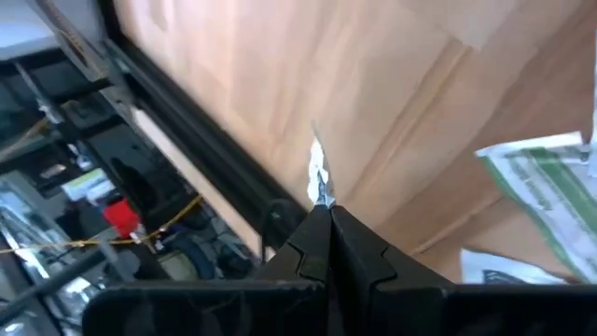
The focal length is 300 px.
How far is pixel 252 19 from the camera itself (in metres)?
0.19

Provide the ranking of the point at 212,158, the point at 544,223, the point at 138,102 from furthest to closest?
the point at 138,102 → the point at 212,158 → the point at 544,223

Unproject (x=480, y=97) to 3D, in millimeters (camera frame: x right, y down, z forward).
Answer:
(75, -30, 124)

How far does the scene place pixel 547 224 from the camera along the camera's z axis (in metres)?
0.13

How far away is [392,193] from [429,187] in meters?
0.03

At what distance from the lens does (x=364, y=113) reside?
16.8 centimetres

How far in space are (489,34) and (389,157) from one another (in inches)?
3.05

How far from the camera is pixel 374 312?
0.06 meters

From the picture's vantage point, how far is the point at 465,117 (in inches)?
5.22

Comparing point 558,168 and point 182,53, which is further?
point 182,53

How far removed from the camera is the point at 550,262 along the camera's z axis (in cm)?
14.0

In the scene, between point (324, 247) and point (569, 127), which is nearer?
point (324, 247)

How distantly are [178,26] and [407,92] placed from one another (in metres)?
0.20

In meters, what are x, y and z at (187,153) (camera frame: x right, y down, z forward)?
(-0.122, -0.019, 0.327)

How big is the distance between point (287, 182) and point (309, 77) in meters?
0.11

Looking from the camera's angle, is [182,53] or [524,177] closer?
[524,177]

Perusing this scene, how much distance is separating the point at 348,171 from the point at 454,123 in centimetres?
7.9

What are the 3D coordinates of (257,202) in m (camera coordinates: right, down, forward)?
(-0.040, 0.029, 0.285)

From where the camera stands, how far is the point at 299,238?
7.7 centimetres

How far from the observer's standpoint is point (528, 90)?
112mm

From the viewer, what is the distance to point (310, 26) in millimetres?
163

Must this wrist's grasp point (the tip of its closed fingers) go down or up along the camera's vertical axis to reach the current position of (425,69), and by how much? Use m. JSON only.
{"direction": "up", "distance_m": 0.064}

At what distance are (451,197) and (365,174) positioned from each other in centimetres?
5.3

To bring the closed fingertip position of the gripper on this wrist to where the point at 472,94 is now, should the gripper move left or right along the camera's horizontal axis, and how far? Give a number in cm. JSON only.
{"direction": "right", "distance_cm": 6.2}

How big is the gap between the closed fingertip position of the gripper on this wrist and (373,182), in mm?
90

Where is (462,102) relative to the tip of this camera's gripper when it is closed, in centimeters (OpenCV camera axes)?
(6.0, -4.9, 2.1)

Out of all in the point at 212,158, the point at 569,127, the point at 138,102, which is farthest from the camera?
the point at 138,102
